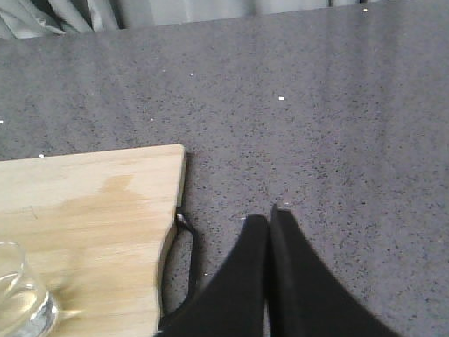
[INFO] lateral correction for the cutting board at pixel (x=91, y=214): left
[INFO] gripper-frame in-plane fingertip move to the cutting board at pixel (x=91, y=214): left 15 centimeters; down 13 centimeters
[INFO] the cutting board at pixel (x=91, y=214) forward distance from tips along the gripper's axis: 22 centimeters
